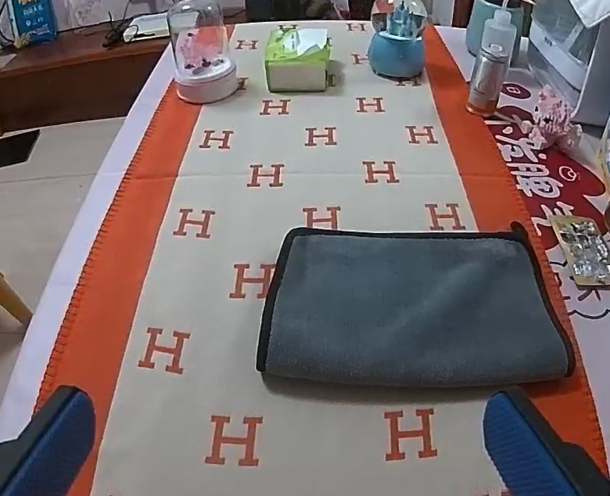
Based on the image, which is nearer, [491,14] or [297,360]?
[297,360]

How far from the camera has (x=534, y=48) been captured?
2.562 feet

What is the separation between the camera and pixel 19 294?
4.665ft

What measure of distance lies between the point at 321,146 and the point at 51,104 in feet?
6.38

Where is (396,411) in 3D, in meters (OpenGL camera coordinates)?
(0.080, -0.141, -0.395)

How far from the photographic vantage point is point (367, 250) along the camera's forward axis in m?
0.51

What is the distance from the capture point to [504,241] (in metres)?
0.51

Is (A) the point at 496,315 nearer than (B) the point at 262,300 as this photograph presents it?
Yes

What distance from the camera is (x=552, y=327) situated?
1.379 ft

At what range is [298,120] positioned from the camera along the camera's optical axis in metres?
0.71

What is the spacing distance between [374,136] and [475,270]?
0.28 meters

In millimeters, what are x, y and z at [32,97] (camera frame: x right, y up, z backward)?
(-1321, 745, -1998)

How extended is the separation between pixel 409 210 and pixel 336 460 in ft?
1.03

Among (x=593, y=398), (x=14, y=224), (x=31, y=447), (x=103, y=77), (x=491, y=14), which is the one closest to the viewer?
(x=31, y=447)

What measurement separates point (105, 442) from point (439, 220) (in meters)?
0.43

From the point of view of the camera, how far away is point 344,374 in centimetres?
39.4

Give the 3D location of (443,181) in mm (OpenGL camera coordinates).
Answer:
(181, 86, -606)

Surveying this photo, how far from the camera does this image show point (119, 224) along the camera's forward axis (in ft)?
1.84

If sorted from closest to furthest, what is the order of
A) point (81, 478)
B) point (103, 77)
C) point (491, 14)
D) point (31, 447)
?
point (31, 447) < point (81, 478) < point (491, 14) < point (103, 77)

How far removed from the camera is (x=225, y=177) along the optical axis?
0.62 metres

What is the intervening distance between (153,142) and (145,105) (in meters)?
0.13

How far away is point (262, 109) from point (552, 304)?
0.51 m
